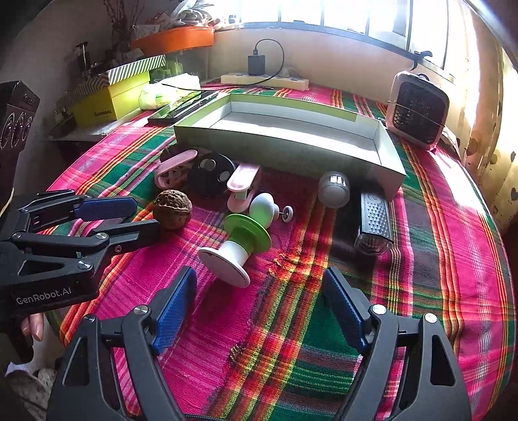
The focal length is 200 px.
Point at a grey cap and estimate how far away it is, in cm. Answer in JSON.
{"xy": [334, 193], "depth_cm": 14.8}
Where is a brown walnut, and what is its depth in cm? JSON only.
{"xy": [171, 209], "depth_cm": 13.1}
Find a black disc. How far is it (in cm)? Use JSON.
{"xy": [212, 173], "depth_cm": 16.5}
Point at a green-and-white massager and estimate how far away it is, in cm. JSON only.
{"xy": [242, 240], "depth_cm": 11.4}
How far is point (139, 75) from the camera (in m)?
0.35
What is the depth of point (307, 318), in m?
0.10
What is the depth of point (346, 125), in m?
0.26
